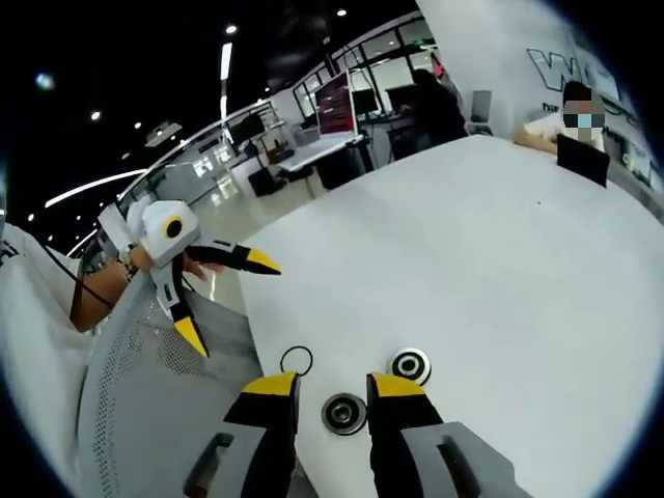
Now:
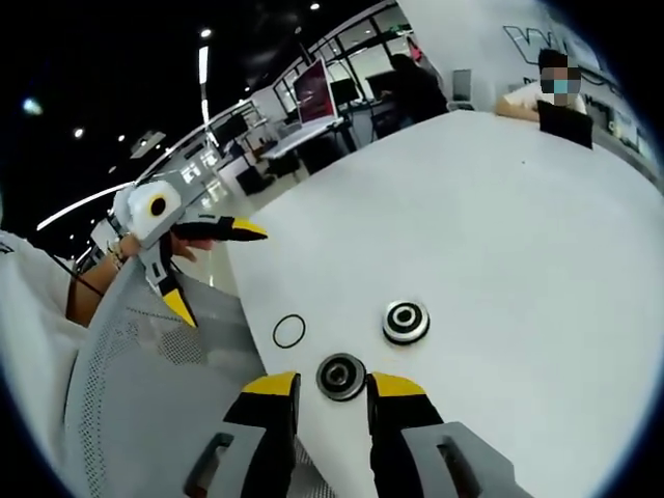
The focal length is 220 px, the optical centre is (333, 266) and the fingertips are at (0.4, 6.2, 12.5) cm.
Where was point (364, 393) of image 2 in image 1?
[365, 427]
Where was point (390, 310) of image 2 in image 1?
[395, 358]
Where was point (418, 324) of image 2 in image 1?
[420, 374]
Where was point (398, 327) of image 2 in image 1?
[402, 375]
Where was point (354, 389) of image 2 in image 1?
[356, 426]
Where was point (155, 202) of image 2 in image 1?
[171, 224]
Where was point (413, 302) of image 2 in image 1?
[417, 352]
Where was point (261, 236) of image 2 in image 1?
[275, 272]
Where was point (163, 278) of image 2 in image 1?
[175, 303]
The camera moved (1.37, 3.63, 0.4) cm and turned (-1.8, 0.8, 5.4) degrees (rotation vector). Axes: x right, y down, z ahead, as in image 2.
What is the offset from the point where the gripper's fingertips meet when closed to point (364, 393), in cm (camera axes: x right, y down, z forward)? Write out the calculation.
Same point in image 1: (365, 427)
Lens distortion: too large to triangulate
Depth ≈ 16.4 cm
Right of the camera ≈ 2.6 cm
Down from the camera ≈ 10.8 cm
Offset = (right, down, depth) − fingertips = (2.6, 10.8, 16.4) − (0.4, 6.2, 12.5) = (2.2, 4.6, 3.9) cm
Between the fingers? no
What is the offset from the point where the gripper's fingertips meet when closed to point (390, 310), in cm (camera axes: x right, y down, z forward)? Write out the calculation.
Same point in image 1: (395, 358)
Lens distortion: too large to triangulate
Depth ≈ 19.1 cm
Right of the camera ≈ 5.2 cm
Down from the camera ≈ 4.0 cm
Offset = (right, down, depth) − fingertips = (5.2, 4.0, 19.1) − (0.4, 6.2, 12.5) = (4.8, -2.2, 6.6) cm
Between the fingers? no
